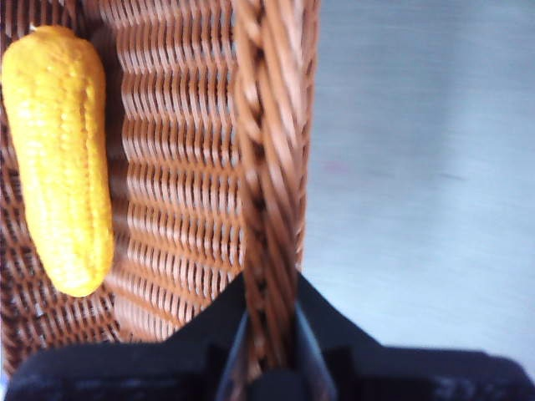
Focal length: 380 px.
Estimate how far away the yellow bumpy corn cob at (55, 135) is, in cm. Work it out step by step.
Real size ≈ 14.0 cm
Opposite edges: (50, 25), (64, 292)
Size in the image = sqrt((64 - 50)^2 + (292 - 25)^2) = 267 px
Depth = focal length * real size / size in the image = 380 * 14.0 / 267 = 19.9 cm
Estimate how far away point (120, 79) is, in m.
0.203
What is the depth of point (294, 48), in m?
0.084
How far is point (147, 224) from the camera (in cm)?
20.7
